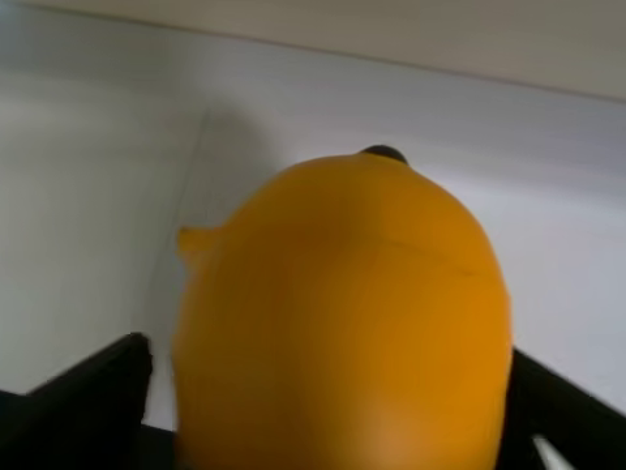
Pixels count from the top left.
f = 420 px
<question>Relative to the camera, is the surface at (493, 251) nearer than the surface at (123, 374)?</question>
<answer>No.</answer>
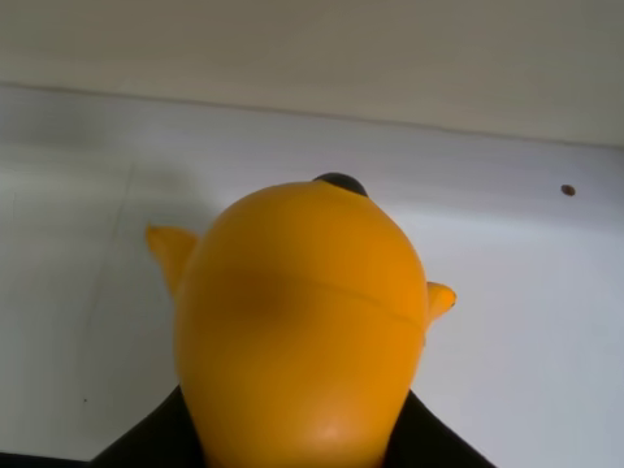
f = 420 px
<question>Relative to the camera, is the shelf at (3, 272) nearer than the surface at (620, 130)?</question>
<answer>Yes.</answer>
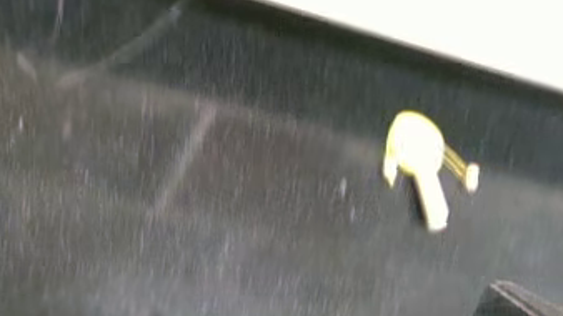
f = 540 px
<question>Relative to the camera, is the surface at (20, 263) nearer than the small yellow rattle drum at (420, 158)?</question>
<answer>Yes.</answer>
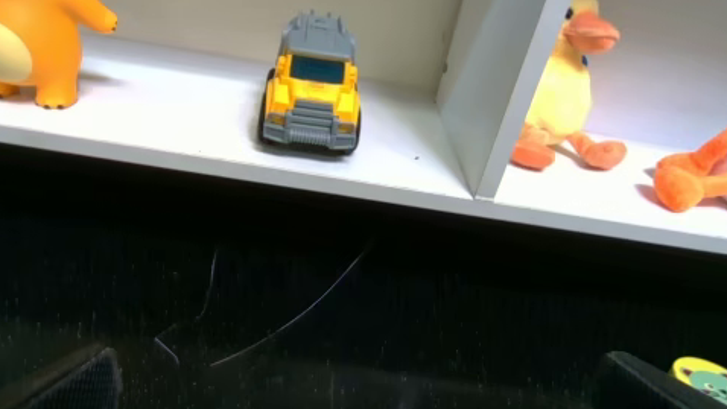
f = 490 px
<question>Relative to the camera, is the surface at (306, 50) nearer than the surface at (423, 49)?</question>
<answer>Yes.</answer>
